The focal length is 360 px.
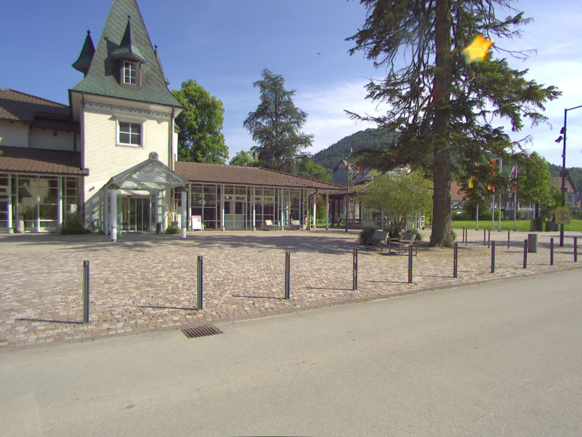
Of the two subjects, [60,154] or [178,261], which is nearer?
[178,261]

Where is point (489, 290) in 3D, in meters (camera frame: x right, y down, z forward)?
(4.26, 1.48, 7.90)

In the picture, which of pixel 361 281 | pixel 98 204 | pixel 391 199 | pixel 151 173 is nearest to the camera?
pixel 361 281

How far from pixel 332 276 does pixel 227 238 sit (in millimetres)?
9200

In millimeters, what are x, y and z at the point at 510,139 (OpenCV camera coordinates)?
(8620, -2991, 14581)

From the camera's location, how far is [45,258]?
33.5 ft

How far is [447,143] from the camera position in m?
15.4

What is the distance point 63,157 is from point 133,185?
20.1ft

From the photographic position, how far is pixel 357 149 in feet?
60.1

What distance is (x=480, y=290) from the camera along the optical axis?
783 cm

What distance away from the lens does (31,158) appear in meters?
20.7

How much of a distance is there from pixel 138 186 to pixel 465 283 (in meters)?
17.6

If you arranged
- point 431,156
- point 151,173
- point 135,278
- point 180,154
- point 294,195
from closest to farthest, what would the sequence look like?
point 135,278, point 151,173, point 431,156, point 294,195, point 180,154

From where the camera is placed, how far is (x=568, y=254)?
14.6 m

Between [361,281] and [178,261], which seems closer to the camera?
[361,281]

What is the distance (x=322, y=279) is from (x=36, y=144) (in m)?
25.3

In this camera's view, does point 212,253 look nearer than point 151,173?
Yes

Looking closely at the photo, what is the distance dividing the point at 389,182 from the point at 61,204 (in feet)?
72.0

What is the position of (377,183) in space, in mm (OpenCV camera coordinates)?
(6588, -2567, 27702)

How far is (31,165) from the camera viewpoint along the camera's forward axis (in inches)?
754

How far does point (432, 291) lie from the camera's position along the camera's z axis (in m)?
7.71

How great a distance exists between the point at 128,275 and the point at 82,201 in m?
15.4

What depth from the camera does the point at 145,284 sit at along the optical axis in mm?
7435
